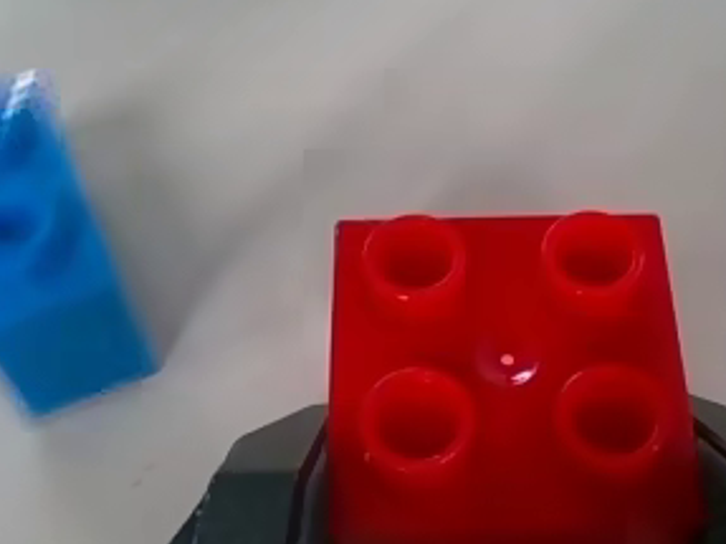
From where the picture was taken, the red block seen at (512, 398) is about 0.08 m away.
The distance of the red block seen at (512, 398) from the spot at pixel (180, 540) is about 0.03 m.
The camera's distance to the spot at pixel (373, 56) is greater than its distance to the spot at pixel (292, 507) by 0.08 m.
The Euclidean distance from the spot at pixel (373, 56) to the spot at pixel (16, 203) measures 0.06 m.
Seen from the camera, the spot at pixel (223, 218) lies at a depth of 0.13 m.
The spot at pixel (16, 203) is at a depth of 0.11 m.
